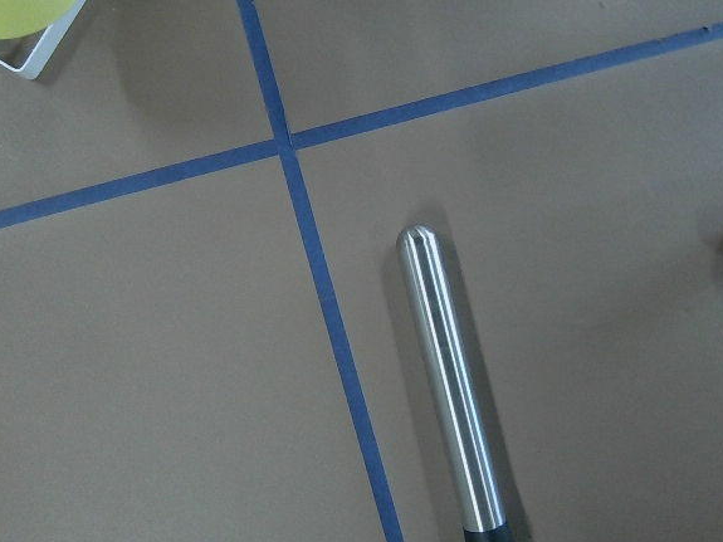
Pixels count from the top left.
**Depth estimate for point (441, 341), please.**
approximately 0.331 m

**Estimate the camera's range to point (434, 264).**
approximately 0.332 m

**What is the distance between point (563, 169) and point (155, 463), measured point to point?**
approximately 0.294 m

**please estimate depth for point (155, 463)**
approximately 0.337 m

